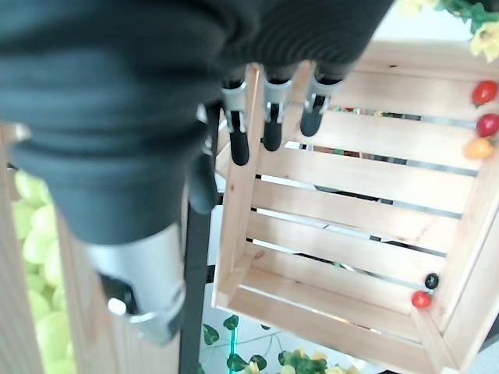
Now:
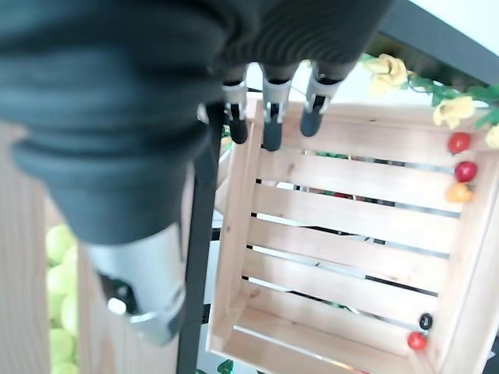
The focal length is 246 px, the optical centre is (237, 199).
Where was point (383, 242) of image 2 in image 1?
[391, 202]
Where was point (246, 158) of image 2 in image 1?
[250, 114]
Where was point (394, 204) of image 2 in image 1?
[405, 162]
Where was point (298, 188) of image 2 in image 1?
[304, 147]
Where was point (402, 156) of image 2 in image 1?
[421, 109]
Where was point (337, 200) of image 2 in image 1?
[345, 159]
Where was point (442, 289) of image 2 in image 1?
[451, 249]
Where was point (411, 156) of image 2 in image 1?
[430, 109]
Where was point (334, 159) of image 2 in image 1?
[346, 114]
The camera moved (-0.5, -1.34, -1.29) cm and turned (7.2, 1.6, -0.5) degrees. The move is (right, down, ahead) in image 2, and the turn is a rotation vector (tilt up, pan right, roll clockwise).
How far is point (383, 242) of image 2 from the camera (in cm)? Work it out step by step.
Same point in image 1: (391, 202)
Lens distortion: small
Corrected for the turn = (391, 202) rotated by (-7.2, -1.6, 0.5) degrees = (383, 234)
Parallax in y = 234 − 242 = -8 px, too small to triangulate
Depth by eye ≈ 40.8 cm
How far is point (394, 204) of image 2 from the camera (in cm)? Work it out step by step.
Same point in image 1: (405, 162)
Lens distortion: small
Corrected for the turn = (405, 162) rotated by (-7.2, -1.6, 0.5) degrees = (394, 195)
Parallax in y = 195 − 204 = -9 px, too small to triangulate
Depth by eye ≈ 40.0 cm
